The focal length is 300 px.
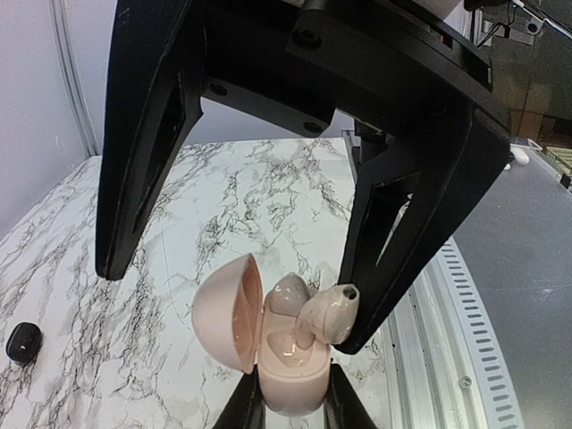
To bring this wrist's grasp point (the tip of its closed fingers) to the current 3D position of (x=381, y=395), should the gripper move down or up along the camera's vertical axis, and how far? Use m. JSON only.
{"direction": "down", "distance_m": 0.095}

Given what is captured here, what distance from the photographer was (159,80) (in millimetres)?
56

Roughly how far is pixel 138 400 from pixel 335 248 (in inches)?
10.95

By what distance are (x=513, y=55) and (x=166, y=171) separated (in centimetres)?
282.4

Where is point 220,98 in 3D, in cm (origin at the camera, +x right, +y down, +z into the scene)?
(-2.8, -4.8, 11.0)

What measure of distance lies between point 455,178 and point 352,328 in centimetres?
5.1

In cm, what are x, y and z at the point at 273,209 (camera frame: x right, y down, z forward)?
(-2.7, -1.6, 44.6)

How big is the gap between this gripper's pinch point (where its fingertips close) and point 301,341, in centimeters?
2.2

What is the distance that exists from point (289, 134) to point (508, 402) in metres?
0.67

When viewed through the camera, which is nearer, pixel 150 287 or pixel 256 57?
pixel 256 57

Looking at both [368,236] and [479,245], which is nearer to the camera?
[368,236]

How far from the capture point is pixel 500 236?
0.37 metres

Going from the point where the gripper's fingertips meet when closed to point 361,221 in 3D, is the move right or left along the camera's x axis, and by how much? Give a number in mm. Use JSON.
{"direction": "right", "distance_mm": 25}

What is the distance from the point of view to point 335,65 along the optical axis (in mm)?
74

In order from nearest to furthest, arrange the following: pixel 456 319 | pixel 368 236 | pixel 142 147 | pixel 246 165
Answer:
pixel 142 147 → pixel 368 236 → pixel 456 319 → pixel 246 165

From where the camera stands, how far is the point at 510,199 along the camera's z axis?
0.44 metres

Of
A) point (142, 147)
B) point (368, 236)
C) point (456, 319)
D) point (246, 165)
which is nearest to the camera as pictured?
point (142, 147)

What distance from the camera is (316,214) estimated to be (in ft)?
1.42

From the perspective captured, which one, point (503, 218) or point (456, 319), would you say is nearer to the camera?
point (456, 319)

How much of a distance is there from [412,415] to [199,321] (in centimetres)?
22.3

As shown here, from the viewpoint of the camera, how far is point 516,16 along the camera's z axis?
0.47m

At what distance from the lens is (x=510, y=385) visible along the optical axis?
0.667ft

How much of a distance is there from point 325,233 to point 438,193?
324 mm

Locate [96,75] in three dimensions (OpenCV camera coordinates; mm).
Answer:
(-526, -393, 635)

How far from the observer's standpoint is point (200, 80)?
0.316 feet

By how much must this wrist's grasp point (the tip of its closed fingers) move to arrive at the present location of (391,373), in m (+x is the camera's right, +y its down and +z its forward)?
(0.088, 0.083, 0.143)

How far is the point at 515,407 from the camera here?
0.18 meters
